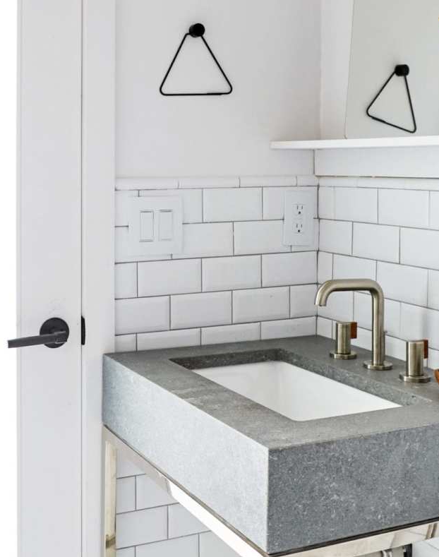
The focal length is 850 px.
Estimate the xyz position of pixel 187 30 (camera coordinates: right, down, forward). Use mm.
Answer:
(-76, -574, 1988)

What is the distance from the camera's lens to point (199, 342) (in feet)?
6.69

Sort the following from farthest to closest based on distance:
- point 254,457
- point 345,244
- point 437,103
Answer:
1. point 345,244
2. point 437,103
3. point 254,457

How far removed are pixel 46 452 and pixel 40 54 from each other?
869mm

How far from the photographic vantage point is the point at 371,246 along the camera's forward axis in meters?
2.00

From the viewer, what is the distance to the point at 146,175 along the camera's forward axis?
1957 millimetres

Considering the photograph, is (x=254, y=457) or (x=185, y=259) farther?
(x=185, y=259)

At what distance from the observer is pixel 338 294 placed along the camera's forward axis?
211 centimetres

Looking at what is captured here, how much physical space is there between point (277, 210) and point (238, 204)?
109mm

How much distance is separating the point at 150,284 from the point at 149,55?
524 mm

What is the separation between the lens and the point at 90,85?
1.86m

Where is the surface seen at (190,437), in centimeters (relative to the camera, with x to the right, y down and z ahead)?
(-5, 28, 152)

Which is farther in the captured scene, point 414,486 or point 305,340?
point 305,340

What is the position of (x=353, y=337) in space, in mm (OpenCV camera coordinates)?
(292, 129, 1899)

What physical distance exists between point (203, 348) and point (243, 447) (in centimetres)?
68

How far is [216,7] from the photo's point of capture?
202 centimetres

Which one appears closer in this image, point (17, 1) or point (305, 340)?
point (17, 1)

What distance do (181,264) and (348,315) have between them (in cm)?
42

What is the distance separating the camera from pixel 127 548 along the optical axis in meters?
1.98

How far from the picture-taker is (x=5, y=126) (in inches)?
70.7

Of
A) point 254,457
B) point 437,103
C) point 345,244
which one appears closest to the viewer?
point 254,457

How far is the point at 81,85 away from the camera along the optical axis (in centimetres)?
186

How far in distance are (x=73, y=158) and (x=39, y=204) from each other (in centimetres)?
13
